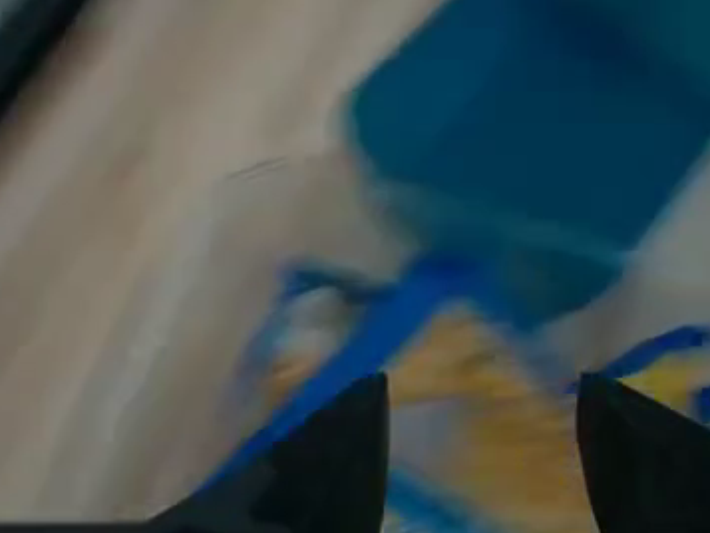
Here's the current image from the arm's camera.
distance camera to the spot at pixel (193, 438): 11.2 in.
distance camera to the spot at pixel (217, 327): 11.8 in.
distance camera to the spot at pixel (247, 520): 2.4 in.
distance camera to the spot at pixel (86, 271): 12.4 in.
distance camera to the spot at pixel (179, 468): 11.0 in.
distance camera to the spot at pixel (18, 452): 11.3 in.
